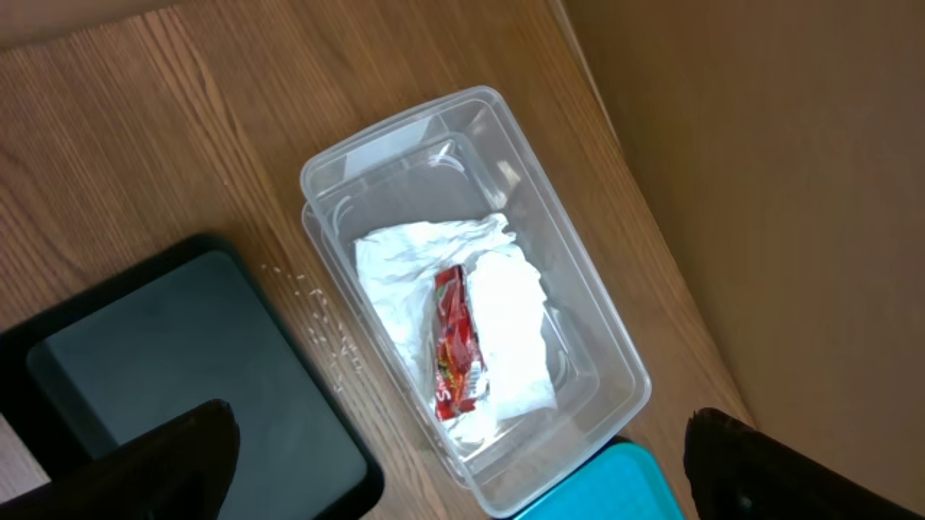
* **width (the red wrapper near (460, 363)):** 3.9 centimetres.
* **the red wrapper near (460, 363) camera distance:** 41.3 centimetres.
